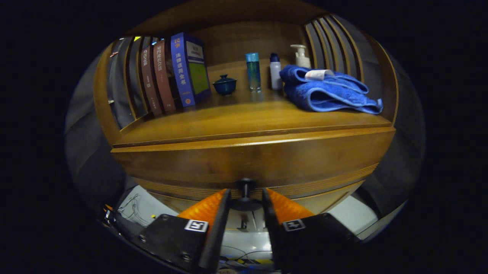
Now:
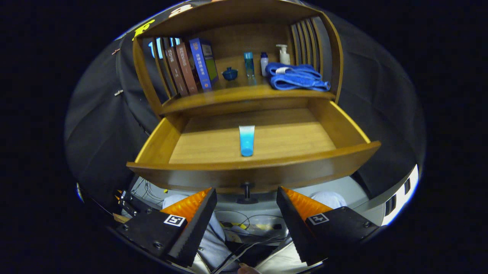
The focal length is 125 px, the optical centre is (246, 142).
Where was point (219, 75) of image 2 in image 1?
[211, 87]
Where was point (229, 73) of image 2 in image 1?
[224, 83]
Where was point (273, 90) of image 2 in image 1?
[300, 111]
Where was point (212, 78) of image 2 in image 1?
[200, 92]
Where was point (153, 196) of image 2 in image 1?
[141, 218]
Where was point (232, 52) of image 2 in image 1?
[231, 56]
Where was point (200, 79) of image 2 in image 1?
[179, 91]
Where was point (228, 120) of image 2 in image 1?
hidden
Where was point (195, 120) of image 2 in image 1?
hidden
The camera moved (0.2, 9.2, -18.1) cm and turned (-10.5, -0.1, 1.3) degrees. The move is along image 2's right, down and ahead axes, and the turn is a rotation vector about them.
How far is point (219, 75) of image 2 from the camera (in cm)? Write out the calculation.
Match in image 1: (211, 87)
Lens distortion: too large to triangulate
Depth ~ 56.9 cm
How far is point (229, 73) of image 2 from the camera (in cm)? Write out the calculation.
Match in image 1: (224, 83)
Lens distortion: too large to triangulate
Depth ~ 46.2 cm
